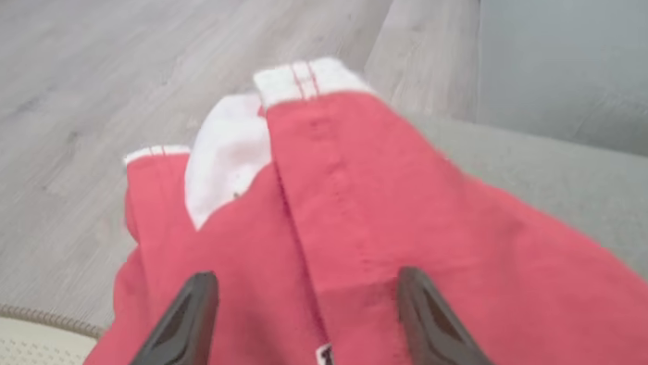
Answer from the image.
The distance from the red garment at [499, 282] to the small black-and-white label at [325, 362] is 4.4 cm.
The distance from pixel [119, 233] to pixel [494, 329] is 71.1 cm.
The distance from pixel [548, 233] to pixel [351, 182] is 5.7 cm.
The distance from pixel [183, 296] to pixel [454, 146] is 24.5 cm.
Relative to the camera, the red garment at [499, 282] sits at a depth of 10.3 cm.
